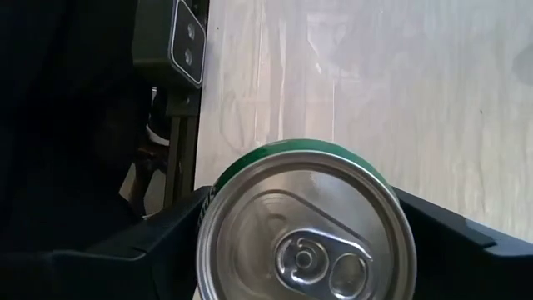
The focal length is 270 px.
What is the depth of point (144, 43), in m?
0.16
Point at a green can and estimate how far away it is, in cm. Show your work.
Location: (307, 224)
Edges: (201, 219), (406, 219)
Size in the image = 406 - 201 = 205 px
True size ~ 5.4 cm
Depth = focal length * true size / size in the image = 270 * 5.4 / 205 = 7.1 cm
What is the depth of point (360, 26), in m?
0.20
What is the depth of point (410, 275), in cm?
6.8
